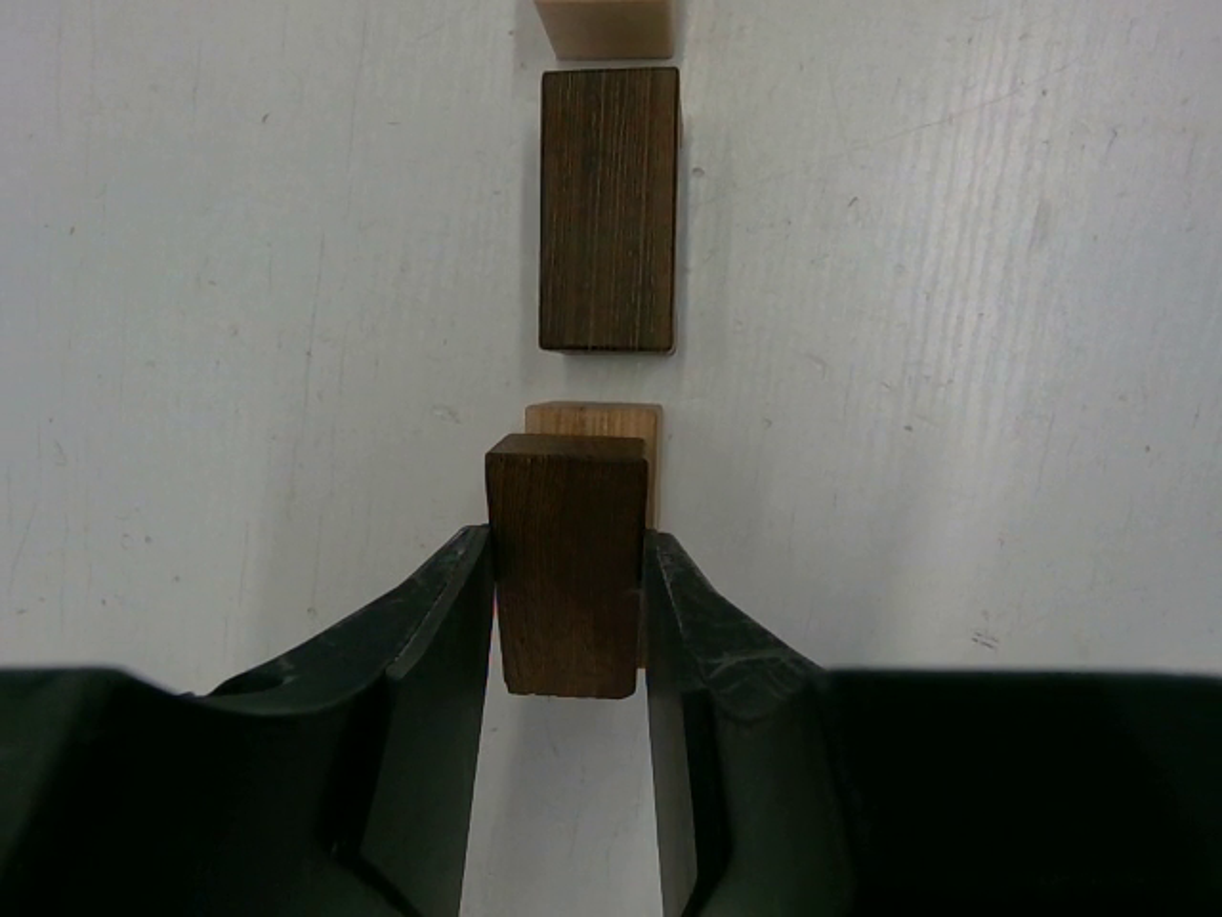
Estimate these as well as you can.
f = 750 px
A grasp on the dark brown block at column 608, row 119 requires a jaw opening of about 3 cm.
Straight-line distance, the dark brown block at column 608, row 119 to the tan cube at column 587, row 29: 3 cm.
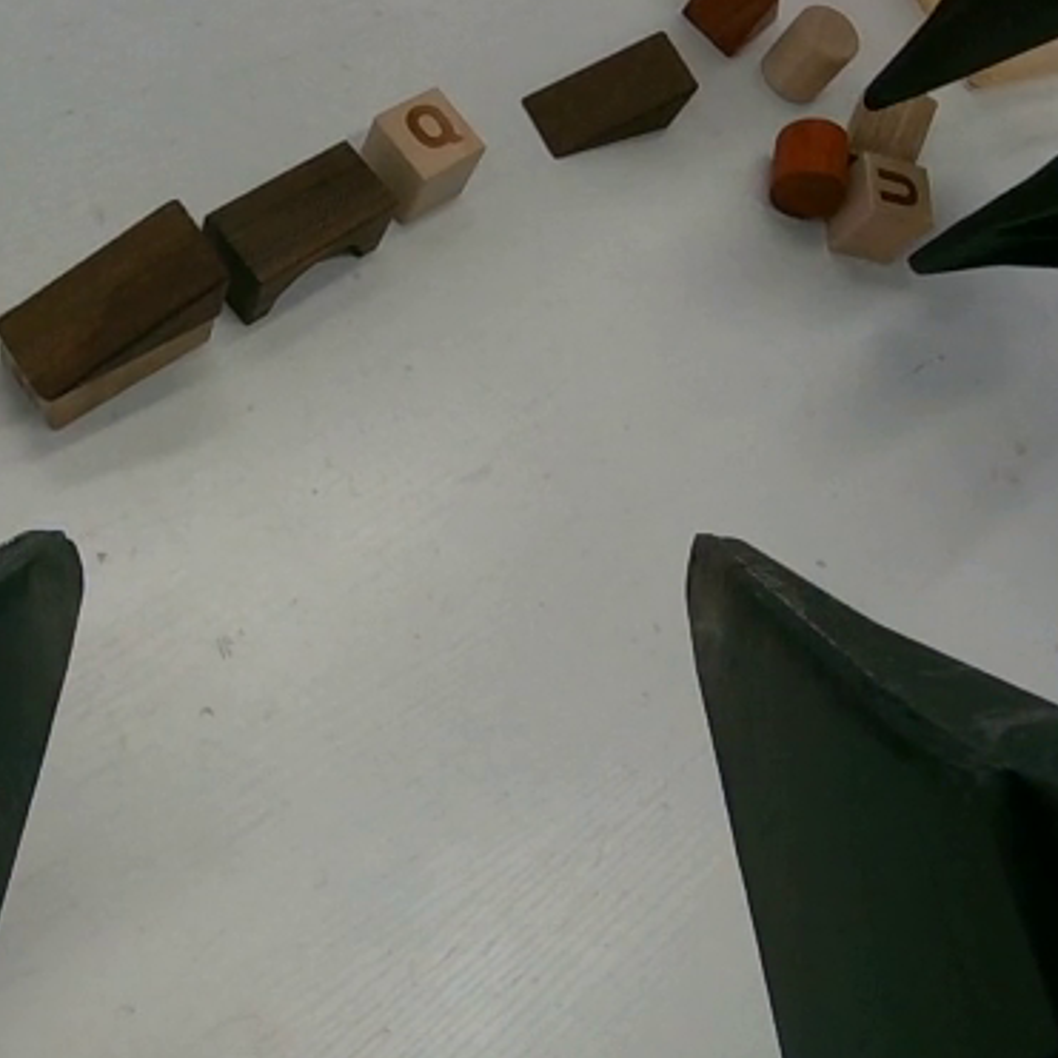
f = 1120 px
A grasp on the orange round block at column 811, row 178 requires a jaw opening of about 3 cm.
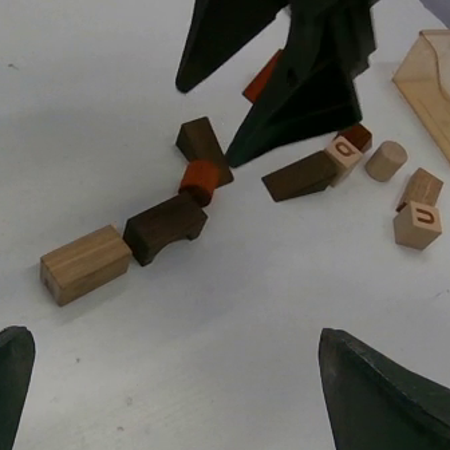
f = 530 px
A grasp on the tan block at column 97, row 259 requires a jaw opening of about 4 cm.
